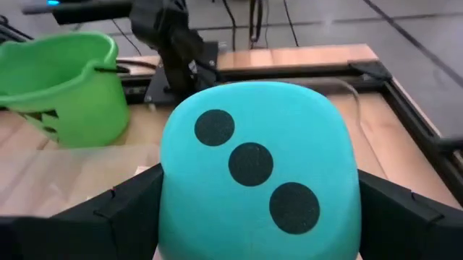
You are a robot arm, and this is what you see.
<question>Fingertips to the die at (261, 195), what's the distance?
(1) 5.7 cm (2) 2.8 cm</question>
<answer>2</answer>
